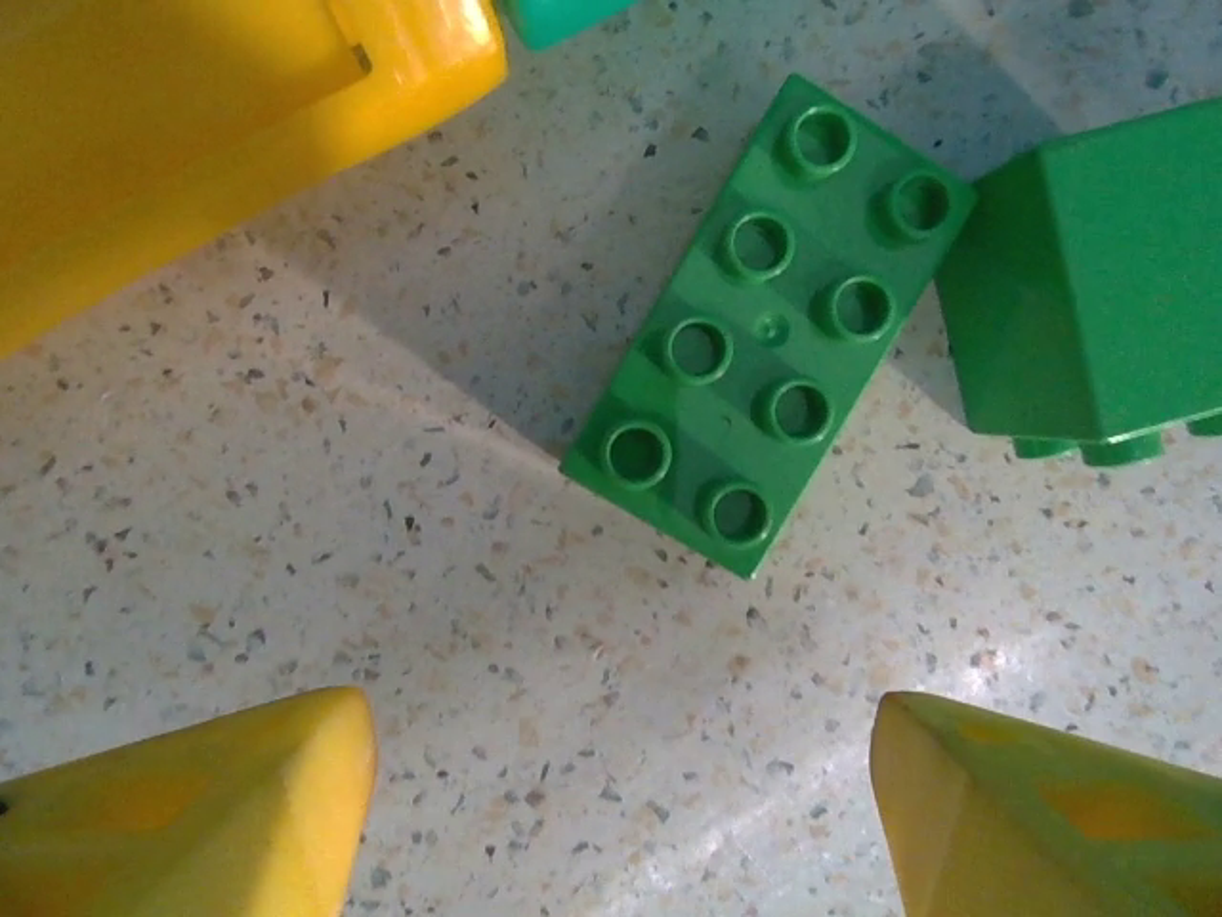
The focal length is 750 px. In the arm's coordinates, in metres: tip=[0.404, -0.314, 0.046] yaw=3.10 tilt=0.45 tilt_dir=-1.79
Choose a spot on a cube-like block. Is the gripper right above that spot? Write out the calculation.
Cube-like block: pixel (1098, 306)
Going straight down, the gripper lands at: (606, 658)
Error right in the picture: about 0.060 m
Error up in the picture: about 0.053 m
Picture right, in the arm's axes = (cos(yaw), sin(yaw)) = (cos(3.10), sin(3.10)) = (-0.999, 0.042)
Picture up, in the arm's axes = (-sin(yaw), cos(yaw)) = (-0.042, -0.999)
Move = error right * picture right + error up * picture up = 0.060 * (-0.999, 0.042) + 0.053 * (-0.042, -0.999) = (-0.062, -0.050) m
Goal = tip + move = (0.404, -0.314) + (-0.062, -0.050) = (0.342, -0.364) m
Distance to move = sqrt((-0.062)^2 + (-0.050)^2) = 0.080 m
Lined up (within 0.02 m)? 0.080 >= 0.02, so no
